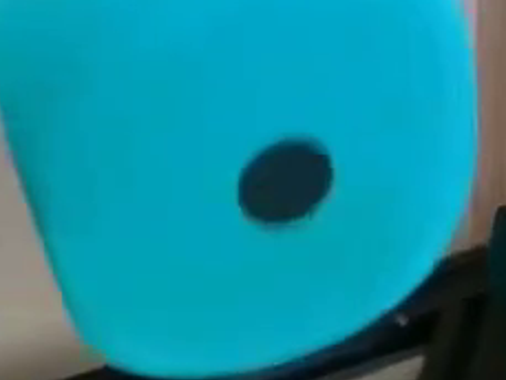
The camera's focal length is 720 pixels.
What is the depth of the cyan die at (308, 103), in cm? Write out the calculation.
True size ≈ 7.6 cm
Edge pixels: (20, 176), (471, 63)
Size in the image = √((471 − 20)² + (176 − 63)²) = 465 px
Distance = focal length × true size / size in the image = 720 × 7.6 / 465 = 11.8 cm
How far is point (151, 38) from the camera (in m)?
0.104
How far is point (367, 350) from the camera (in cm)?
22.7
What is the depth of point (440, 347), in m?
0.212
